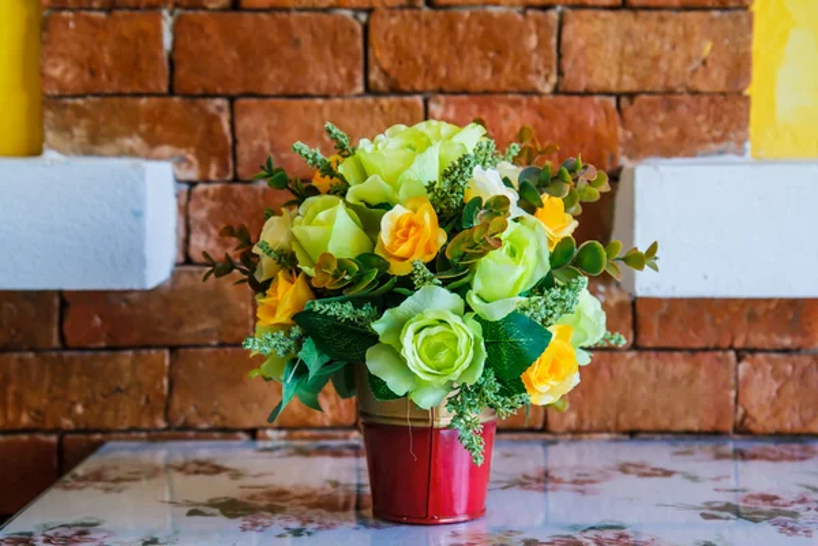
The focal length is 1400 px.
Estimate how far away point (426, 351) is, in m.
1.040
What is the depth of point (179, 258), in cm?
145.7
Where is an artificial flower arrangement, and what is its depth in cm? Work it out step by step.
Pixel: (430, 272)
Opposite edges: (209, 272), (655, 268)
Apparent size = sqrt((655 - 209)^2 + (272 - 268)^2) = 446 px
True size ≈ 34.2 cm
Distance from the camera = focal length * true size / apparent size = 1400 * 34.2 / 446 = 107.4 cm
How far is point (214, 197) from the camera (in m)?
1.444
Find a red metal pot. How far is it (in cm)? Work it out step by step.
Pixel: (421, 462)
Opposite edges: (359, 374), (476, 518)
Apparent size = sqrt((476 - 359)^2 + (518 - 374)^2) = 186 px
True size ≈ 15.0 cm
Distance from the camera = focal length * true size / apparent size = 1400 * 15.0 / 186 = 112.9 cm
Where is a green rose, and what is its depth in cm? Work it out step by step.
Pixel: (405, 160)
Opposite edges: (349, 184), (481, 127)
Apparent size = sqrt((481 - 349)^2 + (184 - 127)^2) = 144 px
True size ≈ 11.2 cm
Distance from the camera = focal length * true size / apparent size = 1400 * 11.2 / 144 = 108.9 cm
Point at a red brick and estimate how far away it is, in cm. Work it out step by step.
Pixel: (655, 51)
Opposite edges: (561, 52), (750, 49)
Apparent size = sqrt((750 - 561)^2 + (52 - 49)^2) = 189 px
True size ≈ 19.3 cm
Distance from the camera = focal length * true size / apparent size = 1400 * 19.3 / 189 = 143.0 cm
